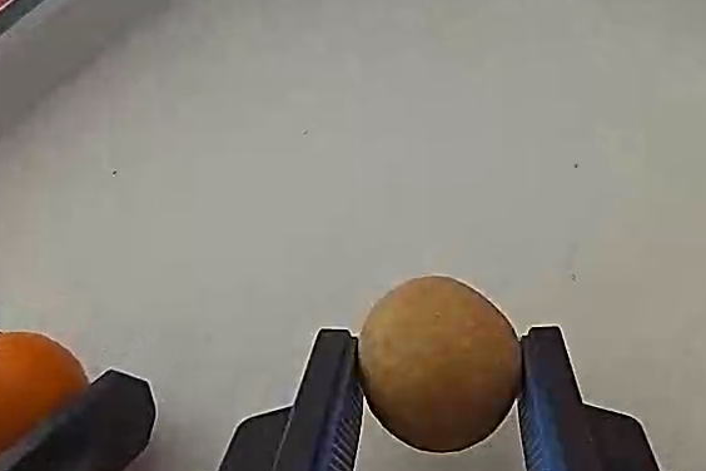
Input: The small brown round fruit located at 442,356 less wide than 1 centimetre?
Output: no
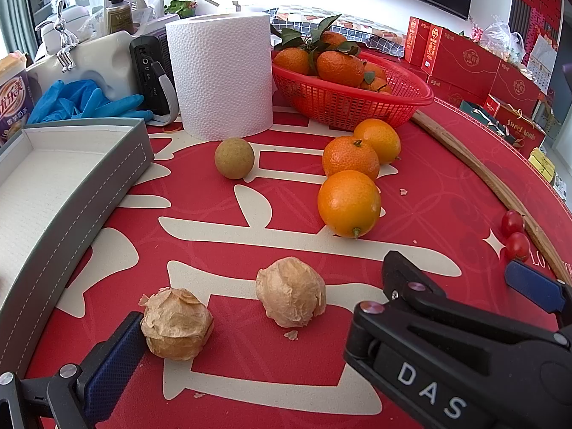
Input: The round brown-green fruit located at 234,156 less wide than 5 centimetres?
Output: yes
